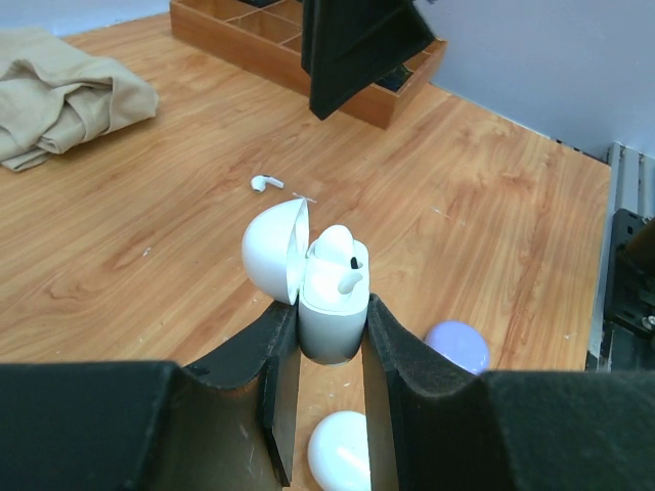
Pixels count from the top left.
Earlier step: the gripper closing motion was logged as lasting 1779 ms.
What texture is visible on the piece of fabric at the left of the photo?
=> The fabric shows soft folds and wrinkles.
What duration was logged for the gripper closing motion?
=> 1779 ms
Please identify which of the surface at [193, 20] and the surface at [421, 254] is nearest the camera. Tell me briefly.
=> the surface at [421, 254]
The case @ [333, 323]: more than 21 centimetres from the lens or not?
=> Nope
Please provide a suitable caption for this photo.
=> A gripper holds an open white earbud case above a wood-grained table.
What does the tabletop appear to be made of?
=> The tabletop appears to be made of wood or a wood-like laminate.
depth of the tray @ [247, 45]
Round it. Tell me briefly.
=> Approximately 53 centimetres.
